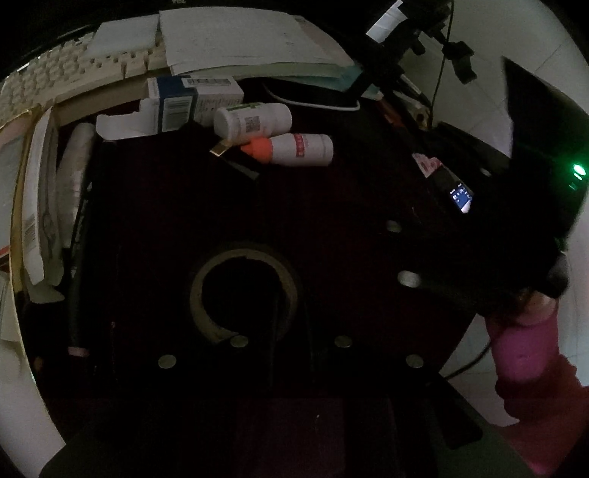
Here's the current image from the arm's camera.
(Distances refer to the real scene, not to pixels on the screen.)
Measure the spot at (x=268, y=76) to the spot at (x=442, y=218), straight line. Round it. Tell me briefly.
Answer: Somewhere around 25 centimeters.
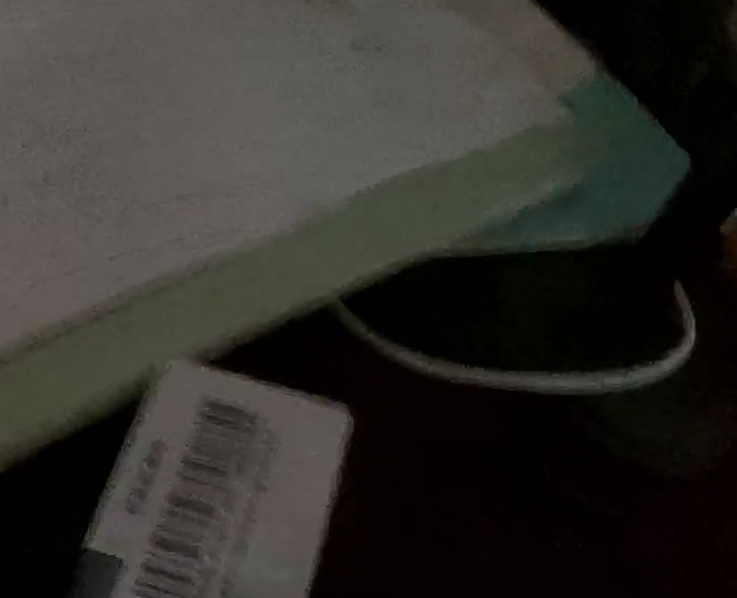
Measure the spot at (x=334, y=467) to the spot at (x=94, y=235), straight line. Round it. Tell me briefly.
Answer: Somewhere around 6 centimeters.
